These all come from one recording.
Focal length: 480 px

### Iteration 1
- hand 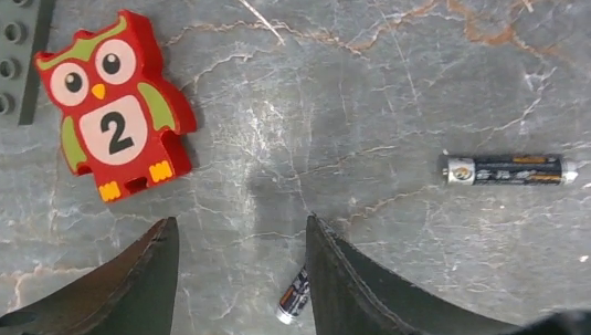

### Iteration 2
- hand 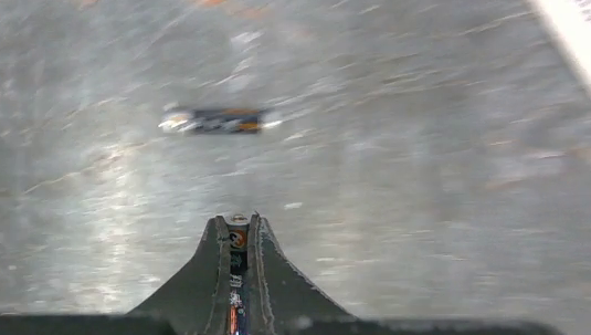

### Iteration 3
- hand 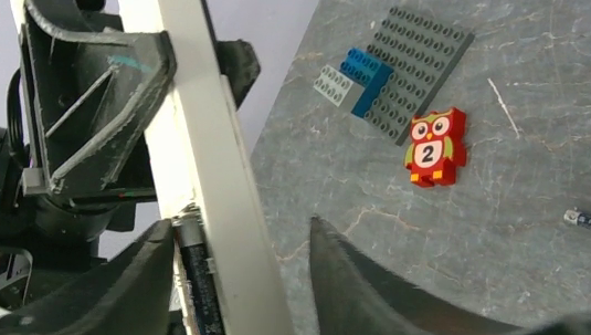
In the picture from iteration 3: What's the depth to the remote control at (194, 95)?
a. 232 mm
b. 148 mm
b

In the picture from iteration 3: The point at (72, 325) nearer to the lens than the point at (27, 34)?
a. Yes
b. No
a

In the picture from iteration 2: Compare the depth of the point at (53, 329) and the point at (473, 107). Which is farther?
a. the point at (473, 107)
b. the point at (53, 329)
a

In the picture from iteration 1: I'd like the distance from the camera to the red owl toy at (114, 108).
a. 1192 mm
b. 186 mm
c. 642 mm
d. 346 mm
b

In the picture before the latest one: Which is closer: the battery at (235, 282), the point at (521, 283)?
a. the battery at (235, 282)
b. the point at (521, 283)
a

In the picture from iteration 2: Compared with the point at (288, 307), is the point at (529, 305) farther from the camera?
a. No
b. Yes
b

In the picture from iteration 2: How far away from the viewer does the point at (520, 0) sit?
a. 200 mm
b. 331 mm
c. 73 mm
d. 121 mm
a

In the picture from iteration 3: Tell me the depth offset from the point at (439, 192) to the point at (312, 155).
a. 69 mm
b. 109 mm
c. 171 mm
c

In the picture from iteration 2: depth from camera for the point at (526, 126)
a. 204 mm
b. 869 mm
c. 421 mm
a

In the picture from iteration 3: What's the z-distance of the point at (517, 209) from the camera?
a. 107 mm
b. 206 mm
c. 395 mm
c

